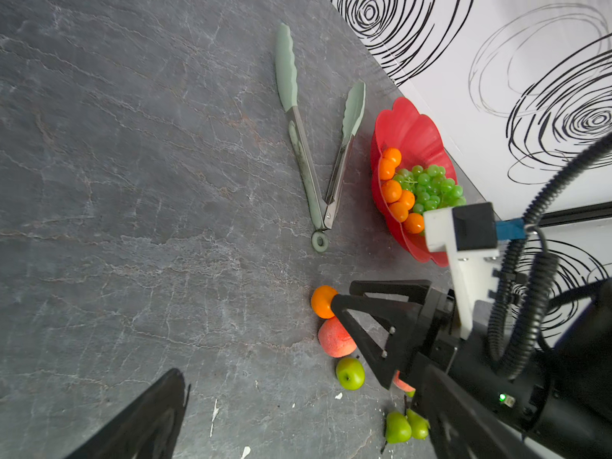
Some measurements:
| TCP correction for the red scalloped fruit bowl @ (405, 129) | Right by 7.0 inches, up by 1.5 inches |
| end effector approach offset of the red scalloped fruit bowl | 16.1 inches |
